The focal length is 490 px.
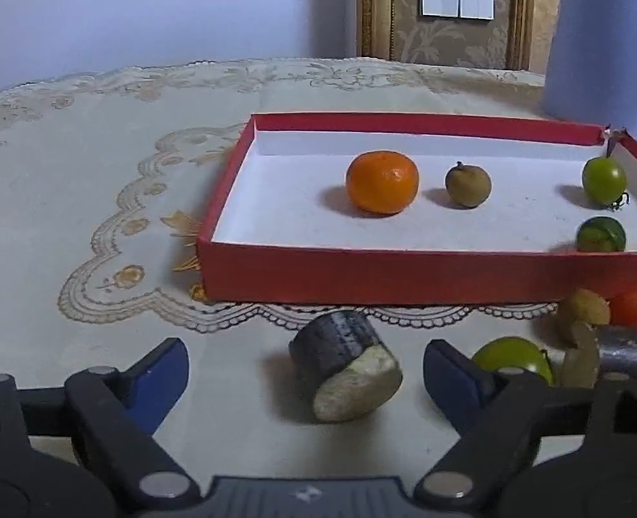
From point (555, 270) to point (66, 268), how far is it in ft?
0.857

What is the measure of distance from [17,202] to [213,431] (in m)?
0.269

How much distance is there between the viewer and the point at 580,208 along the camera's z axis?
307 mm

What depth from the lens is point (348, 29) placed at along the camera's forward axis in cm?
92.8

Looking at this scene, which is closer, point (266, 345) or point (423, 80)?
point (266, 345)

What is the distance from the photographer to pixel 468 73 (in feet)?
2.128

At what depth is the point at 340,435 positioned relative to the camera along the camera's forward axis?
17.0cm

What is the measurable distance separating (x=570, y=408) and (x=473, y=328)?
0.447 feet

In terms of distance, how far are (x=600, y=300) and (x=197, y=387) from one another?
0.182 metres

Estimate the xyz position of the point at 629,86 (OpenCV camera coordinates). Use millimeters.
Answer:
(334, -178, 414)

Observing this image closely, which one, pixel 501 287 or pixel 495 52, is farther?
pixel 495 52

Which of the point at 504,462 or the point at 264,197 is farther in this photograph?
the point at 264,197

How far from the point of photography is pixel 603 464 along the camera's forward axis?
0.196ft

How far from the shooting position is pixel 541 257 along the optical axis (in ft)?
0.678

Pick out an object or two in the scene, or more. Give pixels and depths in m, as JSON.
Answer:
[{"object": "green fruit", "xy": [604, 180], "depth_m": 0.297}, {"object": "orange", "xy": [381, 182], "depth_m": 0.282}, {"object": "dark sugarcane chunk", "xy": [345, 372], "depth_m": 0.159}, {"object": "blue kettle", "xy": [606, 33], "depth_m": 0.400}, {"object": "red box", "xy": [451, 273], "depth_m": 0.214}, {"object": "small brown fruit", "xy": [468, 185], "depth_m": 0.293}]

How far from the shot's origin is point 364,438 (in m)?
0.169

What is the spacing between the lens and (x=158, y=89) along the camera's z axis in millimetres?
550

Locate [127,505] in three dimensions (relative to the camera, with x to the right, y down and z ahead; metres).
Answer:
(-0.028, 0.037, 0.062)
